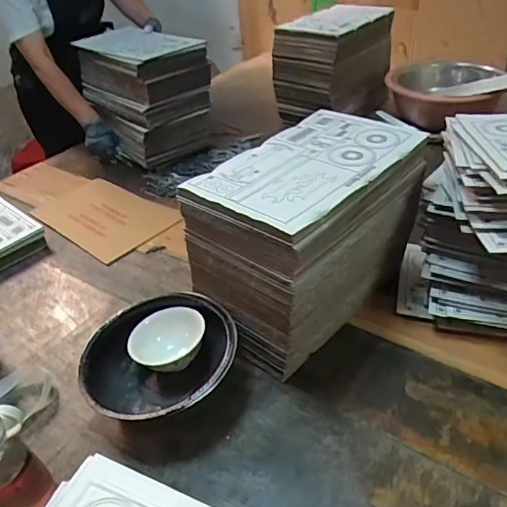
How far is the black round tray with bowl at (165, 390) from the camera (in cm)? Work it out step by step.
Opposite edges: (81, 354), (236, 353)
Real size ~ 25.3 cm
Apparent size = sqrt((236 - 81)**2 + (354 - 353)**2) = 155 px
Focal length ~ 490 px
Distance = focal length * real size / apparent size = 490 * 25.3 / 155 = 80.0 cm
